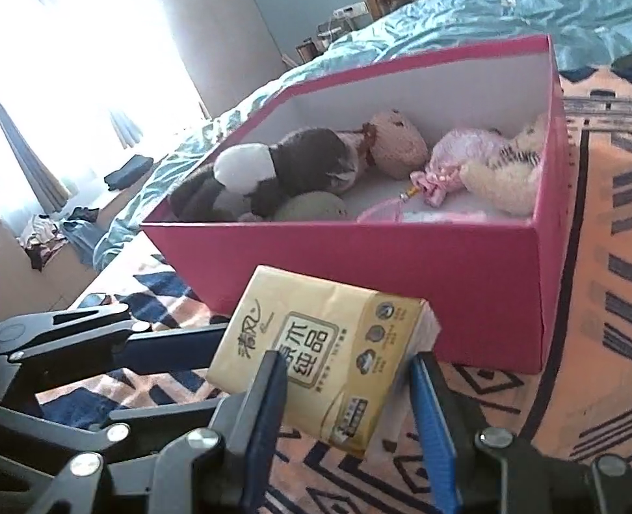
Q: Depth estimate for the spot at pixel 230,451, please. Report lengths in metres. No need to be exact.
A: 0.08 m
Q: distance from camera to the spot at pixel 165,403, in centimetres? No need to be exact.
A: 29 cm
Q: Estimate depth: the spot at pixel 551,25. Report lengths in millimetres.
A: 1026 mm
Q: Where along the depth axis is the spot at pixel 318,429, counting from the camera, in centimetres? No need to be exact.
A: 11 cm
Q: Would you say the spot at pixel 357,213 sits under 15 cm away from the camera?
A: no
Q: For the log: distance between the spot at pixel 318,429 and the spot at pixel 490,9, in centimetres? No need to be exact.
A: 158 cm
